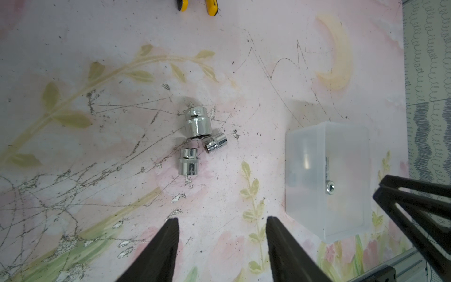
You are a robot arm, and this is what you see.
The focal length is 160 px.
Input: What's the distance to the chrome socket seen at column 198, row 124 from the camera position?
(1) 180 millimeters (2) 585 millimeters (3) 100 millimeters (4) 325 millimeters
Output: 1
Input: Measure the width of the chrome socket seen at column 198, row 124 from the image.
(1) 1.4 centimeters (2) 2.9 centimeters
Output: 2
